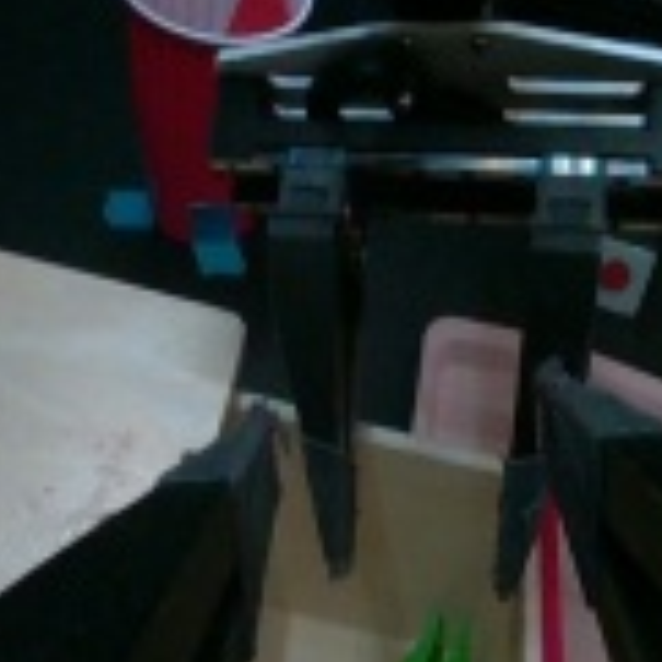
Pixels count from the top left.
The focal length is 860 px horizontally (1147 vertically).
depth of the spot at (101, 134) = 48.5 cm
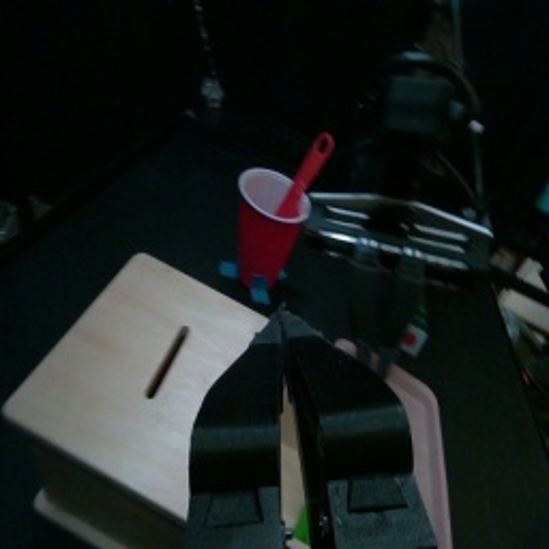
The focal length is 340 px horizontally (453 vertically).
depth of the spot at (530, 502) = 37.1 cm
